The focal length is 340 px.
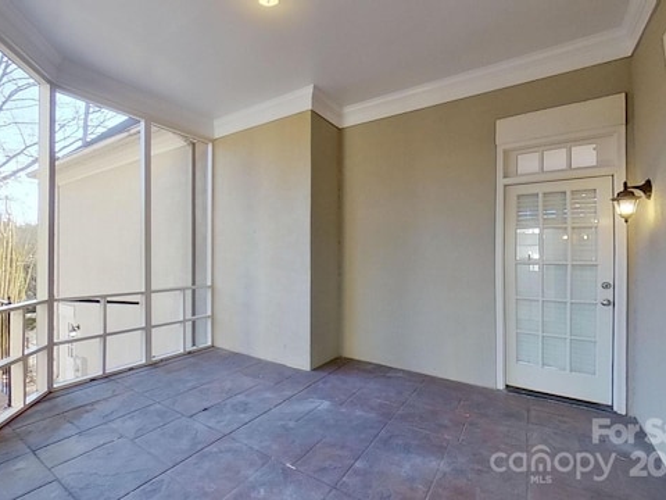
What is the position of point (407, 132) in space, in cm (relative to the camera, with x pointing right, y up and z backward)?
(78, 129, -388)

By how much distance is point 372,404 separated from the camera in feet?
9.85

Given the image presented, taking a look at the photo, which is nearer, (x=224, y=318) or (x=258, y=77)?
(x=258, y=77)

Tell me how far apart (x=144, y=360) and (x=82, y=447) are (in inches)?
64.9

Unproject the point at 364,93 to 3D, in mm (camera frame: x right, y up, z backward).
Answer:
(316, 1726, -3849)

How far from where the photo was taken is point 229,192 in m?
4.37

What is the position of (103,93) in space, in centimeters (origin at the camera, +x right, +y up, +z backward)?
(-236, 160, -323)

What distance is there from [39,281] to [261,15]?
9.90 ft

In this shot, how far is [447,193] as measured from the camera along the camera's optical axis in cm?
368

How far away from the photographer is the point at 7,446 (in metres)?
2.03

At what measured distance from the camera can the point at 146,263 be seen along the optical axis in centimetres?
370

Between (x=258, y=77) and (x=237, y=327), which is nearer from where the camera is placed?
(x=258, y=77)

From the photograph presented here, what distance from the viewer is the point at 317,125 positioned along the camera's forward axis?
3.85 metres

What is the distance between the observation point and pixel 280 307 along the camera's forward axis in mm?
3929

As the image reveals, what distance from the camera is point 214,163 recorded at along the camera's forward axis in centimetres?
453

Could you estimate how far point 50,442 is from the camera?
83.3 inches

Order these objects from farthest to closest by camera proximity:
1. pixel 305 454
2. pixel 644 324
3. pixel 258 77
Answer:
pixel 258 77 → pixel 644 324 → pixel 305 454

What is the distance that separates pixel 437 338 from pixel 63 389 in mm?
3705

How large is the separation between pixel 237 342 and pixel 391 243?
2288mm

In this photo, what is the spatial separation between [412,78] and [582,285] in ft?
8.04

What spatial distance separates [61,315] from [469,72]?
6.63m

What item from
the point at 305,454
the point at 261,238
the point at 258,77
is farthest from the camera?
the point at 261,238

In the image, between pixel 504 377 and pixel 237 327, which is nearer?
pixel 504 377
